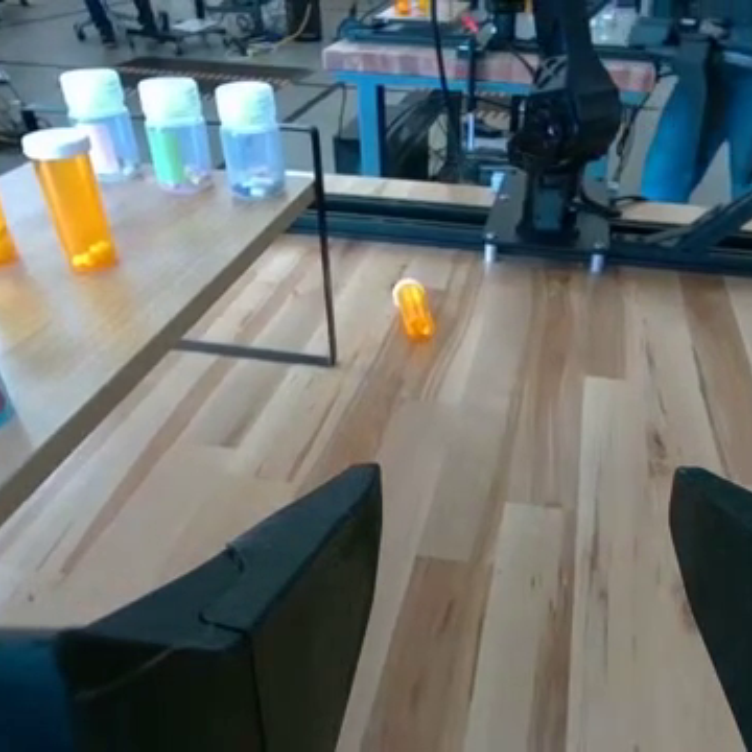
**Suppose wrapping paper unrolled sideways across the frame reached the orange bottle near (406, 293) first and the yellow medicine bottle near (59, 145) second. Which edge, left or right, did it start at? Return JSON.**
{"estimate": "right"}

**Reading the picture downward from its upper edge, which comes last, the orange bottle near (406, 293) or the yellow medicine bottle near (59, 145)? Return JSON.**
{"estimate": "the orange bottle"}

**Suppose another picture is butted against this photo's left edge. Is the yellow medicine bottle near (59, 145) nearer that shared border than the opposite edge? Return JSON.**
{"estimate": "yes"}

